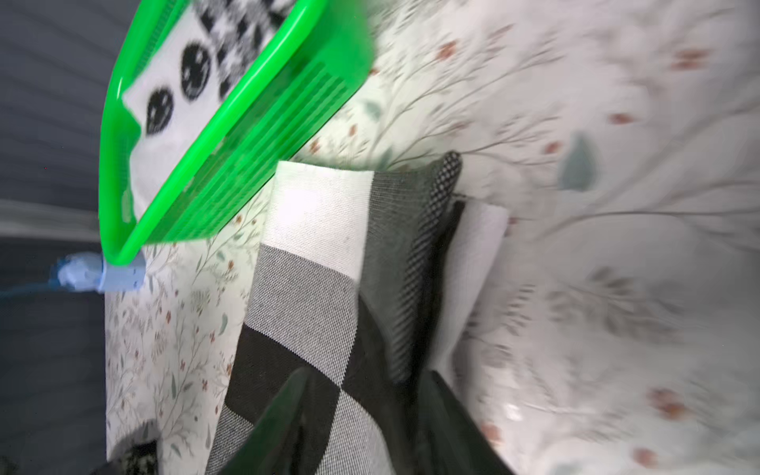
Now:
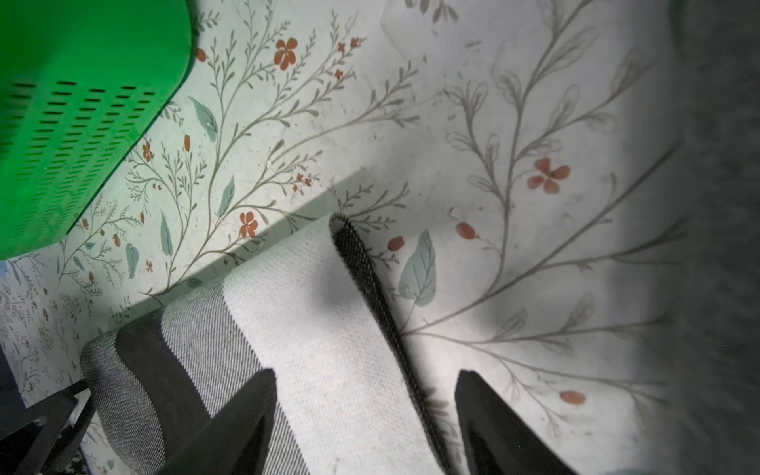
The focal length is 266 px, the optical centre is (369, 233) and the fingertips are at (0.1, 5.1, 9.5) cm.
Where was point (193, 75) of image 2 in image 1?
[365, 85]
